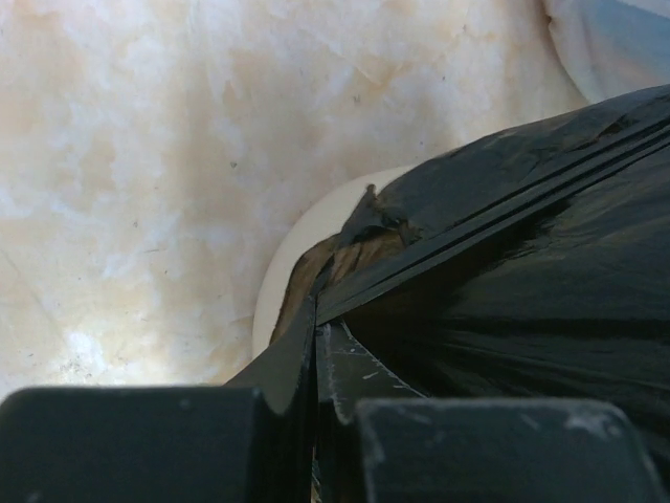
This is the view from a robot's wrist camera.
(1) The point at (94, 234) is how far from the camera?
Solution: 22.0 cm
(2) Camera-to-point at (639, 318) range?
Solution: 12.8 cm
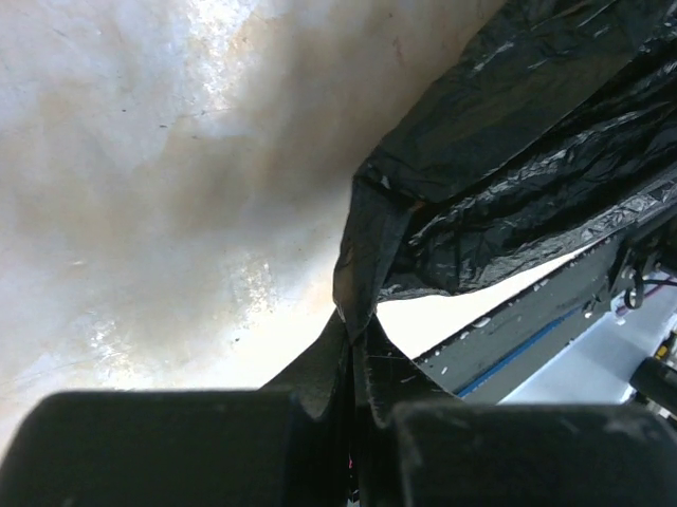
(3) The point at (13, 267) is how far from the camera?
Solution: 11.1 cm
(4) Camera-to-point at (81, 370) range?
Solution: 13.6 cm
